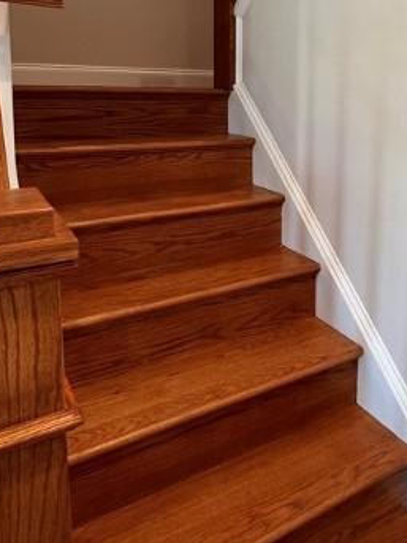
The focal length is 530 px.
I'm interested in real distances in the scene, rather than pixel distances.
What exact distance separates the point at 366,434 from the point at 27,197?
1.33 meters

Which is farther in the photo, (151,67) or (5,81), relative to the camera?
(151,67)

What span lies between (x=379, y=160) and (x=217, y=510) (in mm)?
968

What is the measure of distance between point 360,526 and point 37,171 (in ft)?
4.50

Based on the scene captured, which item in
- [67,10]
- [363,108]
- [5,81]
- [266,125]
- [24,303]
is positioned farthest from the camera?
[67,10]

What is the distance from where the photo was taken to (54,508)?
0.63 meters

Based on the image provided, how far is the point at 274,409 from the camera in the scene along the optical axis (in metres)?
1.57

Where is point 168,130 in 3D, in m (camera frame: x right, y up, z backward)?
(-0.14, 0.58, -2.12)

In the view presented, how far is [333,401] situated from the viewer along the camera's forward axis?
1.69 m

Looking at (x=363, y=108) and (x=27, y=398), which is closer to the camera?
(x=27, y=398)

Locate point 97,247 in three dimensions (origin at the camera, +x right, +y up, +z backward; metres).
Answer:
(-0.30, 0.09, -1.64)

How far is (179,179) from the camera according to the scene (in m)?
1.95

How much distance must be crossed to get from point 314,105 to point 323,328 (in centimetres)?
74

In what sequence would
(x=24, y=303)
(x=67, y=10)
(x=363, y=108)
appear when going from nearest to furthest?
(x=24, y=303) → (x=363, y=108) → (x=67, y=10)

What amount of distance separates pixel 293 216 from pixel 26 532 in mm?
1417

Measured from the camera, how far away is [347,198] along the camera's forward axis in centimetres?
162

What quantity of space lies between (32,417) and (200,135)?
5.78 ft

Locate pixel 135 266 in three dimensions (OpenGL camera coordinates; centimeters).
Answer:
(-20, 4, -171)

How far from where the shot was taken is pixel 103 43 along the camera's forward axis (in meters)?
2.75

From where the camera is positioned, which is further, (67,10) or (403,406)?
(67,10)

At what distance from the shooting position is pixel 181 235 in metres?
1.75

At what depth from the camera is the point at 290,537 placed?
1.40 metres

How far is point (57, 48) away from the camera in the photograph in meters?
2.68
